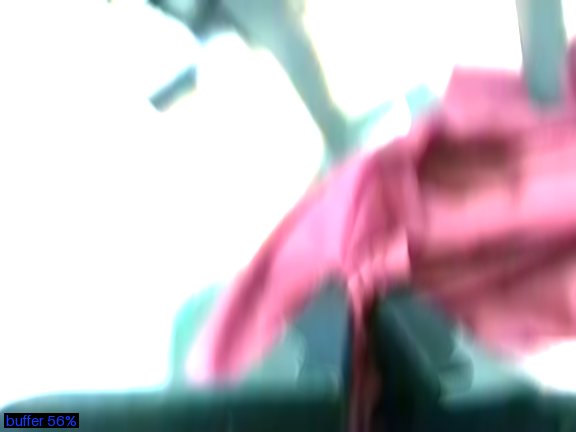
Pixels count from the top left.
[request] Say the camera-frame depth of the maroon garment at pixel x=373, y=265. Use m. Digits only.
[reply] 0.100
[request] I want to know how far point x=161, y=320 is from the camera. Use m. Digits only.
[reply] 0.290
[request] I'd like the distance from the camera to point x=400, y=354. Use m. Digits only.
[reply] 0.072
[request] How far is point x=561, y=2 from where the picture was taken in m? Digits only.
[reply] 0.131
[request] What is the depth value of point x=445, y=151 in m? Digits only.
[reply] 0.136
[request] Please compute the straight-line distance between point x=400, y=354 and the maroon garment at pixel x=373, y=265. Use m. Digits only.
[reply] 0.031
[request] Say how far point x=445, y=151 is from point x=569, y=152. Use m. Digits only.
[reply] 0.039
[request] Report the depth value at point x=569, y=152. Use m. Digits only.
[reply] 0.134
